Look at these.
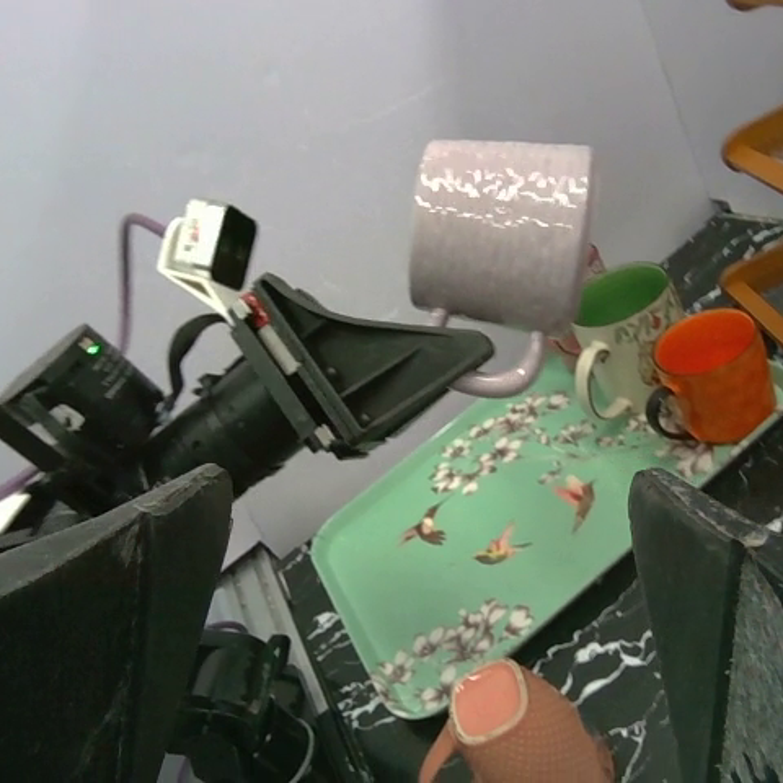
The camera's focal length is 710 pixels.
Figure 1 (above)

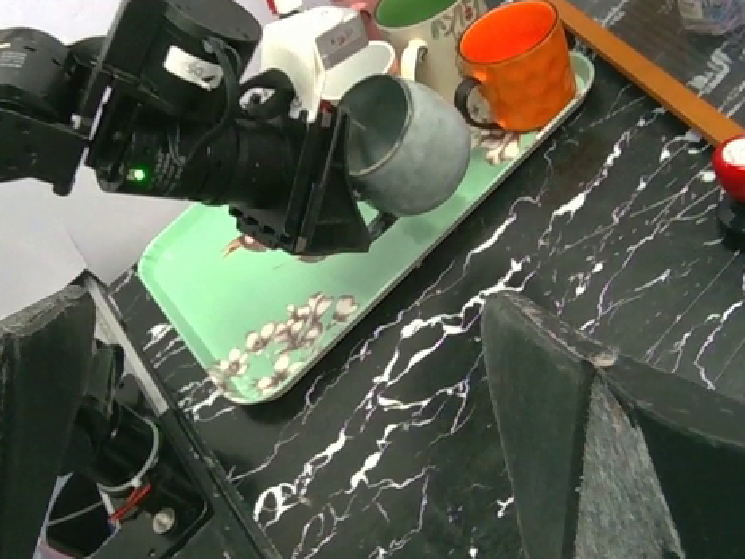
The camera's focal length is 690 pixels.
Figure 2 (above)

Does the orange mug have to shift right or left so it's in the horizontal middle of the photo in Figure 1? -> left
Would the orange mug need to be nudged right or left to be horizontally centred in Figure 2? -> left
